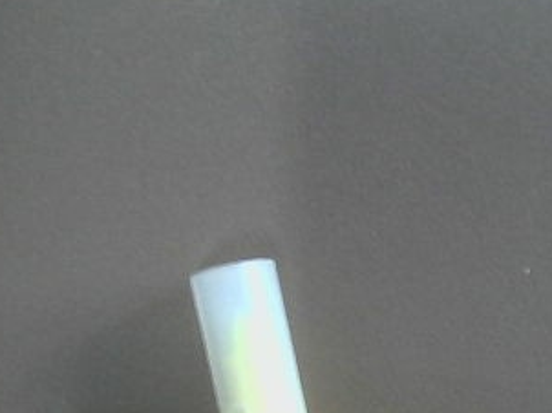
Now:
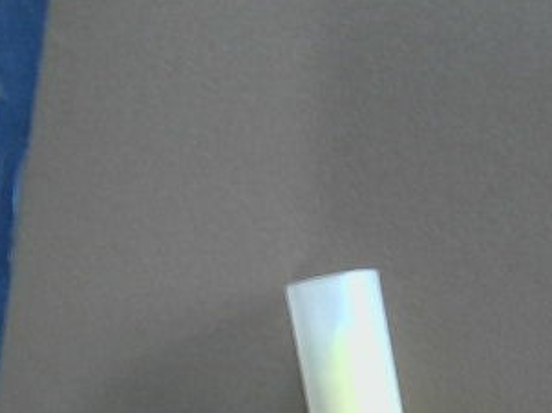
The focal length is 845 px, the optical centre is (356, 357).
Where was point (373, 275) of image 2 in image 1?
[270, 264]
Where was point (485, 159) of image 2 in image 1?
[371, 156]
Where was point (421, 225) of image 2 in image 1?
[315, 218]
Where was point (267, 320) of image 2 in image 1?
[176, 310]
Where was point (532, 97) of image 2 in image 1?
[412, 99]
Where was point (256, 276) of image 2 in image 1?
[165, 270]
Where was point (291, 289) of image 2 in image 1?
[194, 280]
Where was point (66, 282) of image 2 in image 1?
out of view
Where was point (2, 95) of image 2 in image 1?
out of view
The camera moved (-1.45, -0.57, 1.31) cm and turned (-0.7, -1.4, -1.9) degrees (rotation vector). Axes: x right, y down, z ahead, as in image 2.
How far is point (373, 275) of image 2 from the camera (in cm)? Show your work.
Same point in image 1: (270, 264)
Lens distortion: small
Corrected for the turn = (270, 264) rotated by (0.7, 1.4, 1.9) degrees = (294, 251)
Parallax in x = 294 - 373 = -79 px
Pixels from centre = 294 - 356 = -62 px
Depth = (focal length · move right - pixels from centre · move ahead) / parallax = (845 · (-1.45) - (-62) · 1.31) / (-79) = (-1225.25 - (-81.22)) / (-79) = -1144.03 / (-79) = 14.5 cm
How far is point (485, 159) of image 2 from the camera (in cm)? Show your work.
Same point in image 1: (371, 156)
Lens distortion: small
Corrected for the turn = (371, 156) rotated by (0.7, 1.4, 1.9) degrees = (399, 146)
Parallax in x = 399 - 485 = -86 px
Pixels from centre = 399 - 356 = 43 px
Depth = (focal length · move right - pixels from centre · move ahead) / parallax = (845 · (-1.45) - 43 · 1.31) / (-86) = (-1225.25 - 56.33) / (-86) = -1281.58 / (-86) = 14.9 cm
